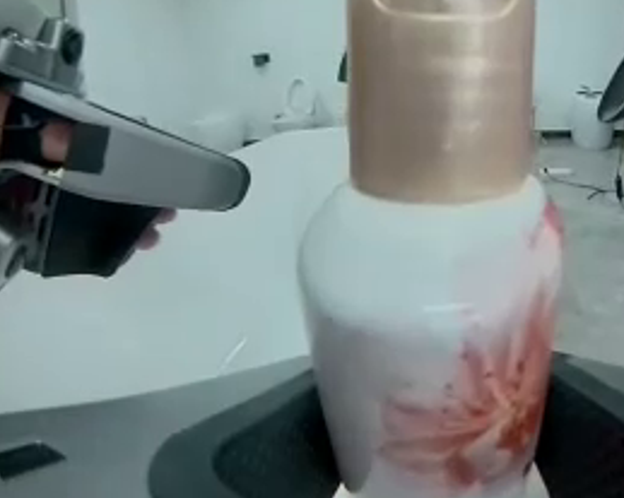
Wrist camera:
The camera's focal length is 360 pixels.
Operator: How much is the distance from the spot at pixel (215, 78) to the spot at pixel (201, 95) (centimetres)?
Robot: 30 cm
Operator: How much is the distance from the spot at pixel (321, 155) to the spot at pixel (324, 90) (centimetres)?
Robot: 269 cm
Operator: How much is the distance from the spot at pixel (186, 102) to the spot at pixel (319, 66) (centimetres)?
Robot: 170 cm
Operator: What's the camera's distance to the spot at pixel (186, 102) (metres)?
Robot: 4.27 m
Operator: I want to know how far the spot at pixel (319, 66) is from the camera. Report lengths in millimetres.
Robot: 3604 mm
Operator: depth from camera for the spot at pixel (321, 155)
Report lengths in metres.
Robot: 1.37 m
